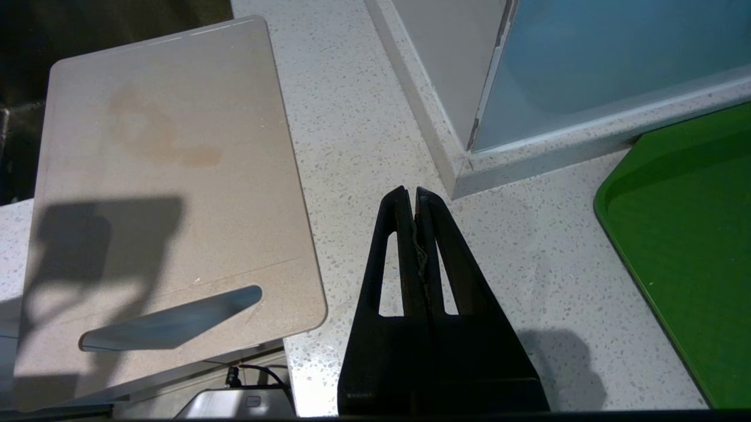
Say the depth of the cutting board.
Answer:
397mm
I'm curious how wide the cutting board is.
Answer:
274mm
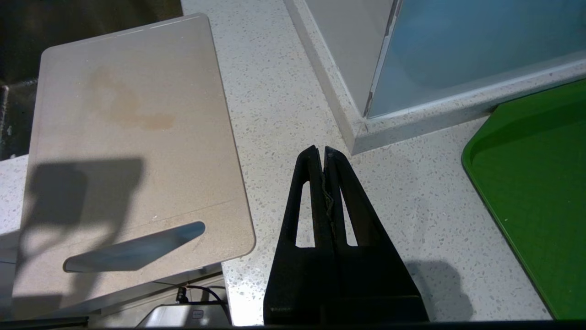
Say the depth of the cutting board.
Answer:
400mm
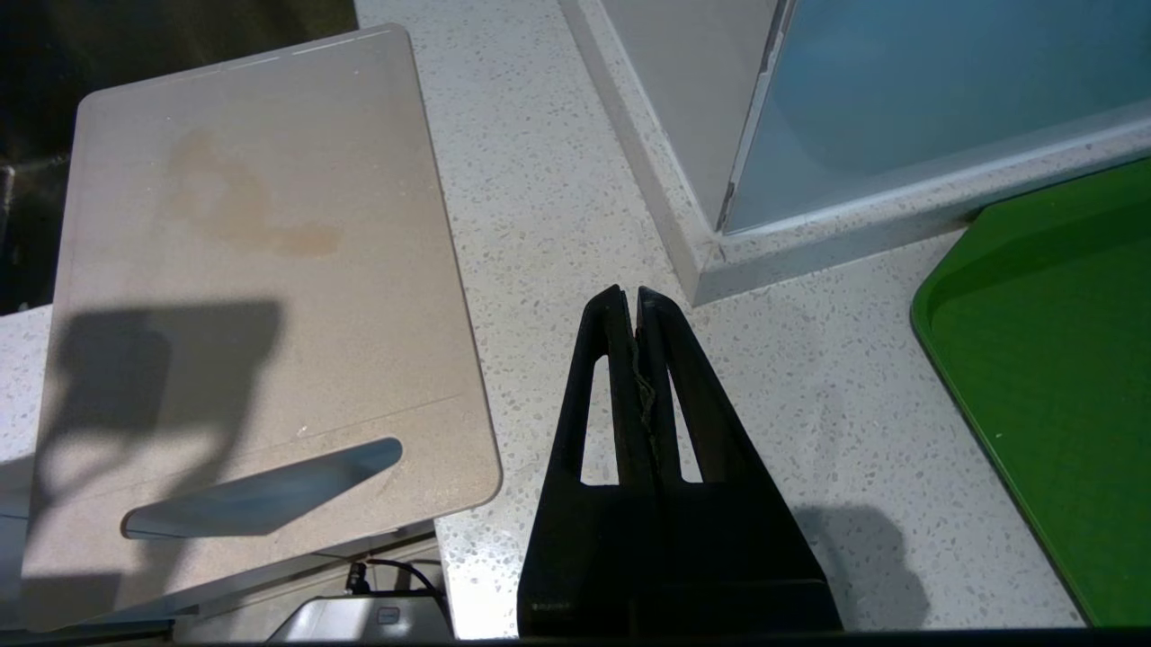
Say the depth of the cutting board.
Answer:
397mm
